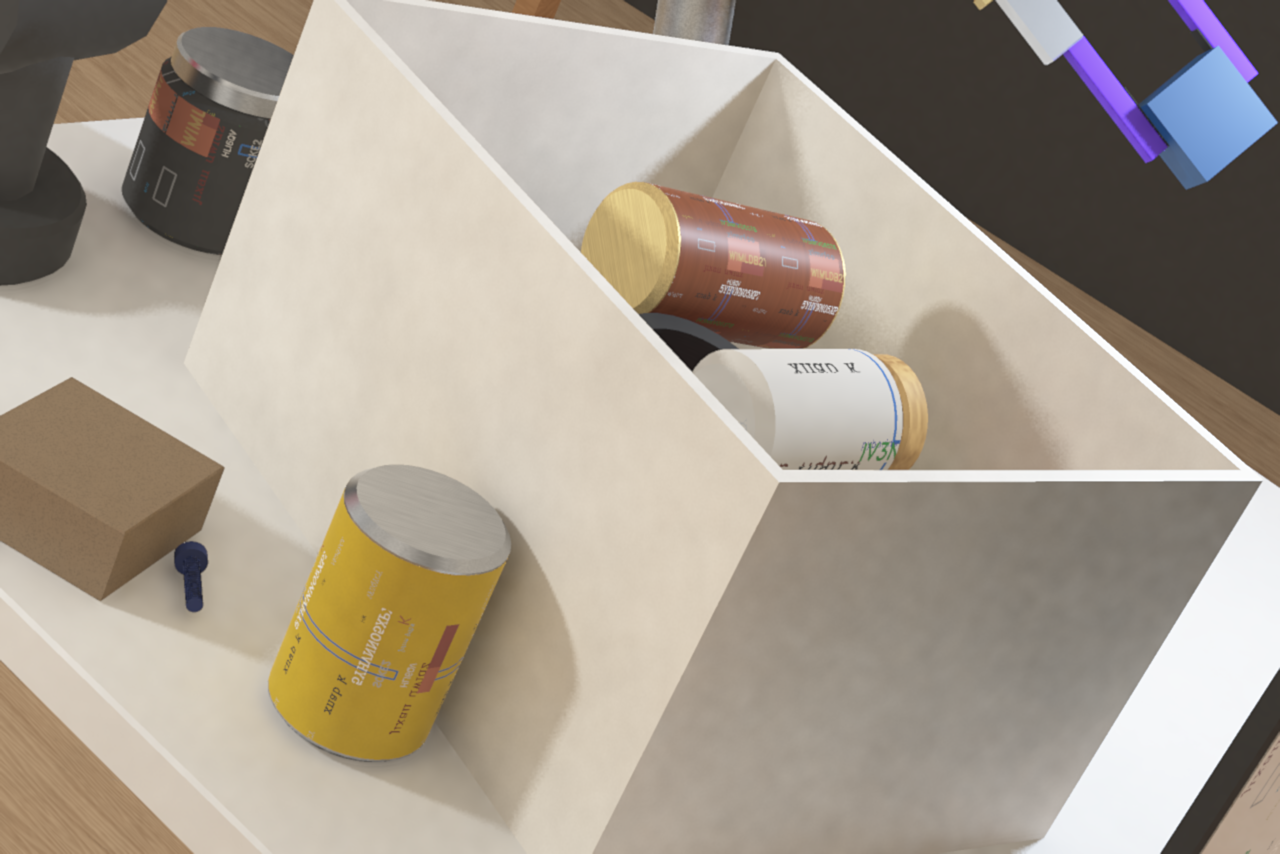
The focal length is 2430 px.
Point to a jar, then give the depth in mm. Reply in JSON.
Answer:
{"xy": [822, 406], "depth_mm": 1016}

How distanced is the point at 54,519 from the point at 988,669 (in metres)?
0.414

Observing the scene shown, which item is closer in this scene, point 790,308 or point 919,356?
point 790,308

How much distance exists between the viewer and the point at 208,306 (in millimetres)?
1240

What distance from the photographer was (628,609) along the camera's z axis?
3.207ft

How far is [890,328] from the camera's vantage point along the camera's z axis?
1274mm

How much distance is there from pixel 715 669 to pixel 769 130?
0.468 metres

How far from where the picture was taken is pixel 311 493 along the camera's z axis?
1.162m

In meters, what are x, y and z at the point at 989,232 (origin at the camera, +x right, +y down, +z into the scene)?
(0.618, -0.344, 4.289)

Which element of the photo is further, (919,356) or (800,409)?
(919,356)

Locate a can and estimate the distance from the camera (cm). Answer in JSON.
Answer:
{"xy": [387, 612], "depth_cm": 99.4}

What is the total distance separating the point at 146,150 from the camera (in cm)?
135.4

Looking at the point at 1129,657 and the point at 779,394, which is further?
the point at 1129,657

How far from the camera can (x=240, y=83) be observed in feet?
4.348

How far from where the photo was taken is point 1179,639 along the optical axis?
56.85 inches

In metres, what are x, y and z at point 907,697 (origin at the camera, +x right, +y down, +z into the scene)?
(0.116, 0.117, 1.051)

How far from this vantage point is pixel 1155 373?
4.022m

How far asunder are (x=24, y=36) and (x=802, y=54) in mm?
3327

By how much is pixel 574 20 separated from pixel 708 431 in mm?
3513
